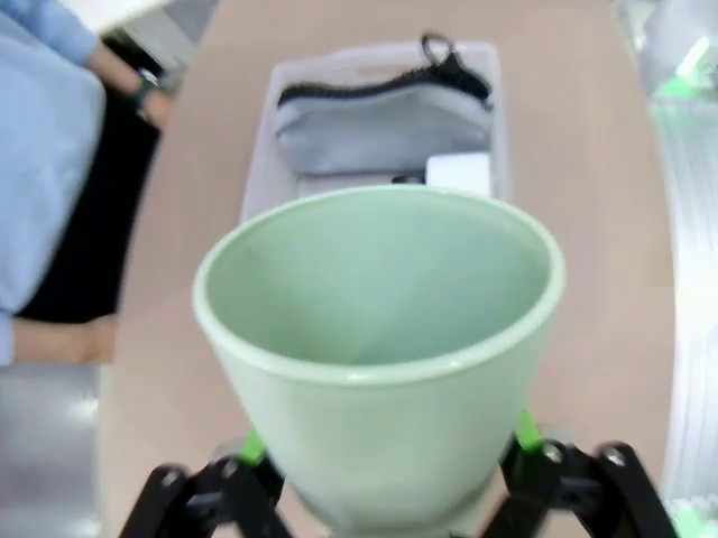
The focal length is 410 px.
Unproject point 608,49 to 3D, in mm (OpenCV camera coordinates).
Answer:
(290, -263, 360)

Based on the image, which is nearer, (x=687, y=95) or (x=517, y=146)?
(x=517, y=146)

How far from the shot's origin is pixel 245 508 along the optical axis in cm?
8.6

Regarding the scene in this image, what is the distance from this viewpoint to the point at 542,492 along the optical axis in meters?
0.083

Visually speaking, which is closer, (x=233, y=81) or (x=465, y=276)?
(x=465, y=276)

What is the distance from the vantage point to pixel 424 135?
12.71 inches

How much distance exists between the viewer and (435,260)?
0.133m

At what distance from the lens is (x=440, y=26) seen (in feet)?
1.392

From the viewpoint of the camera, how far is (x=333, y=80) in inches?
14.48

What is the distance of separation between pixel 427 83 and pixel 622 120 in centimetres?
22.5

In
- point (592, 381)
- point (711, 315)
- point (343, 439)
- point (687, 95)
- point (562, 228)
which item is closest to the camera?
point (343, 439)

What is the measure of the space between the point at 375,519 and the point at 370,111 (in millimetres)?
293

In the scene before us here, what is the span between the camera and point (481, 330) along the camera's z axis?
12.8 centimetres

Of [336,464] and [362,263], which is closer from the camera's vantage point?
[336,464]

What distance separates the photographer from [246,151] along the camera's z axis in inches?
17.66

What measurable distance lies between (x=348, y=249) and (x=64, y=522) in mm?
2184

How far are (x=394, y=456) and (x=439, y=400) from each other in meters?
0.019

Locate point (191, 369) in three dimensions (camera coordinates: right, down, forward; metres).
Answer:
(-0.179, 0.100, 0.399)

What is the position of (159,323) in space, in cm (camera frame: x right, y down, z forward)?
(-22.8, 5.5, 42.4)

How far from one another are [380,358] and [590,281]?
25.6 cm

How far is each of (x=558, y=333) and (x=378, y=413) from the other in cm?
29.9

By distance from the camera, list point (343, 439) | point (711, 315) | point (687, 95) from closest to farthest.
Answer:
1. point (343, 439)
2. point (711, 315)
3. point (687, 95)

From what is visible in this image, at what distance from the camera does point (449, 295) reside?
0.135 m
